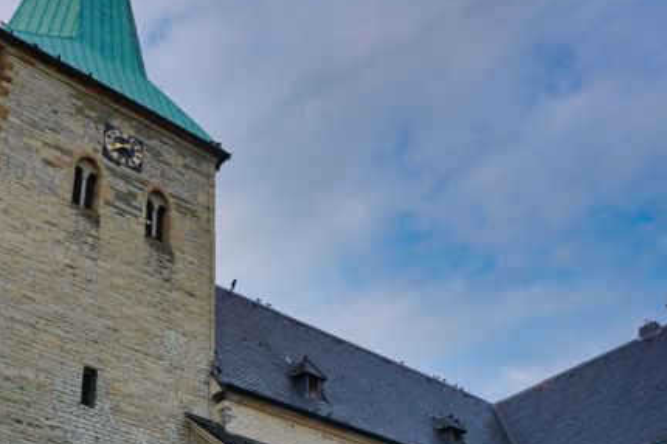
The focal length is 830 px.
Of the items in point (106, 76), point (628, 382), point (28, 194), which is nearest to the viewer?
point (28, 194)

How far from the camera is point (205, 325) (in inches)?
613

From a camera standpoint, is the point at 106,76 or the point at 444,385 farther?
the point at 444,385

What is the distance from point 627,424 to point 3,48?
53.4 ft

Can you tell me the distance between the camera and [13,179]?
45.4 ft

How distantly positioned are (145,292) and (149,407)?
2.27 m

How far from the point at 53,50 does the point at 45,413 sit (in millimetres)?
7688

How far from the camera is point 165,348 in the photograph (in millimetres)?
14496

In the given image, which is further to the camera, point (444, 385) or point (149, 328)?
point (444, 385)

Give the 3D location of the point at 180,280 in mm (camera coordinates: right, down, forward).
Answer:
(-2927, 1113, 15731)

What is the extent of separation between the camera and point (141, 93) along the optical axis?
689 inches

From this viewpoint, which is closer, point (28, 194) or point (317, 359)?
point (28, 194)

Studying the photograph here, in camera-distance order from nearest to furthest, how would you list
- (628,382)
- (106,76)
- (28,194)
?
(28,194) < (106,76) < (628,382)

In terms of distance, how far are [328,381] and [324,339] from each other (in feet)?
8.11

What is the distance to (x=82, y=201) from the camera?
14.9 metres

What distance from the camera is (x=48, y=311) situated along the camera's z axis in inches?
514

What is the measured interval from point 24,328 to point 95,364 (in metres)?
1.33

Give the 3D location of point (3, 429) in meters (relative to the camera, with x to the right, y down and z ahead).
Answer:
(-4.68, 2.94, 11.36)

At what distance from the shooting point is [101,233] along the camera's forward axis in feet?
48.4

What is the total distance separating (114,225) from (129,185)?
3.67 ft

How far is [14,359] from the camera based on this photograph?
12.1m

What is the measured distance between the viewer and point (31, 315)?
41.9ft

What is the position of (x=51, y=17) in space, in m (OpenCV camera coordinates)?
(-6.19, -4.47, 18.12)
